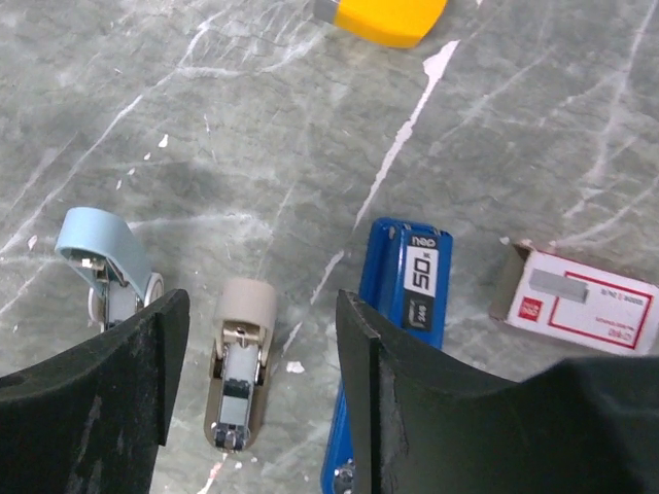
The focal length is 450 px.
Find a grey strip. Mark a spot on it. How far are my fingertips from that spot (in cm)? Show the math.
Where the fingertips would meet: pixel (261, 301), depth ≈ 14.9 cm
Grey strip: pixel (548, 283), depth ≈ 20.6 cm
Ahead = object depth - fingertip depth = 20.6 - 14.9 = 5.7 cm
Right of the fingertips ≈ 13.1 cm
Down from the fingertips ≈ -0.1 cm
Distance = √(ahead² + right² + down²) = √(5.7² + 13.1² + (-0.1)²) = 14.3 cm
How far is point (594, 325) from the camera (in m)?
0.21
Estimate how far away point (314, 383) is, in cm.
22.7
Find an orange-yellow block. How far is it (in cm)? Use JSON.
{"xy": [393, 23], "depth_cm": 19.1}
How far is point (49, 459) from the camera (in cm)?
6.1
